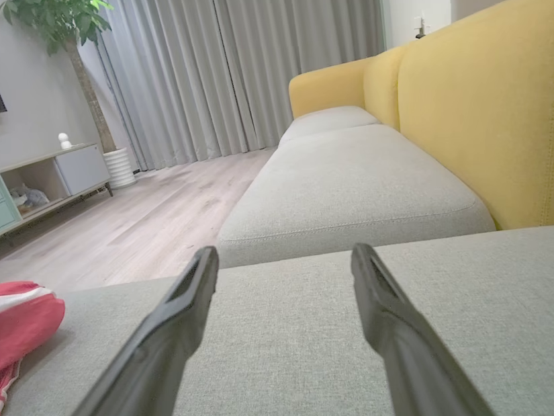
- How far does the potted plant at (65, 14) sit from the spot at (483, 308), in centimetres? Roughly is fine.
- It's about 360cm.
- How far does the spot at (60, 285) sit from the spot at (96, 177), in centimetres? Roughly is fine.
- It's about 161cm.
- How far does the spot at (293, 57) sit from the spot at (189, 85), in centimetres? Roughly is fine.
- It's about 114cm.
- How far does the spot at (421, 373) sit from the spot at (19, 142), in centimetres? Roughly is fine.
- It's about 325cm.
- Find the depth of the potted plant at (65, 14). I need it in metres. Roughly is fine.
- About 2.80m.
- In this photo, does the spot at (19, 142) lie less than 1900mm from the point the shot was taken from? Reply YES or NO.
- NO
